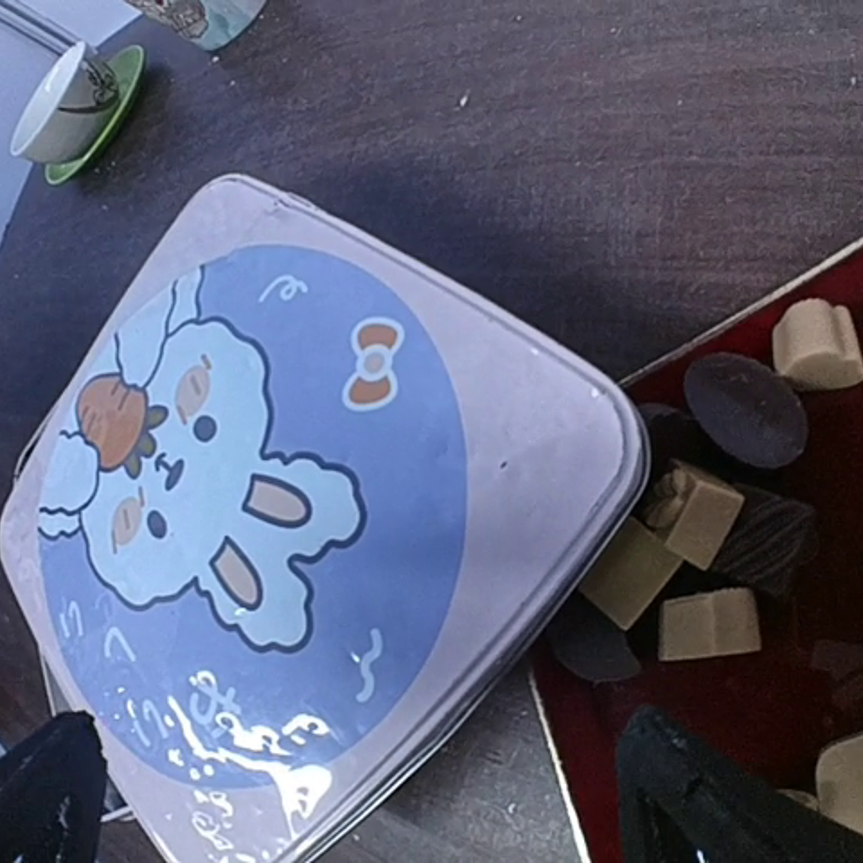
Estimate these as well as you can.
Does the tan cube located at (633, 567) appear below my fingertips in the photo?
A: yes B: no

B: no

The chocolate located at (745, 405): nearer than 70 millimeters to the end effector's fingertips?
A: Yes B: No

B: No

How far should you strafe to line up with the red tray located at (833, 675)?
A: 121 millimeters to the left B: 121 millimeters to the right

B: 121 millimeters to the right

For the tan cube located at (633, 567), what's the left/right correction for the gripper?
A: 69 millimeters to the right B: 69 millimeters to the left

A: 69 millimeters to the right

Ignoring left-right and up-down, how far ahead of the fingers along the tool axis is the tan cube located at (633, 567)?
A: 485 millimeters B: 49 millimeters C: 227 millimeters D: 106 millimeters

B: 49 millimeters

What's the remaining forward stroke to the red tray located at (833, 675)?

15 millimeters

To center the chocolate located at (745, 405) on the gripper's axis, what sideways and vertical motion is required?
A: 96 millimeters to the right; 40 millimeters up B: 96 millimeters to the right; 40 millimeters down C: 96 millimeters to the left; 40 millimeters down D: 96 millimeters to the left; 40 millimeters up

A: 96 millimeters to the right; 40 millimeters up

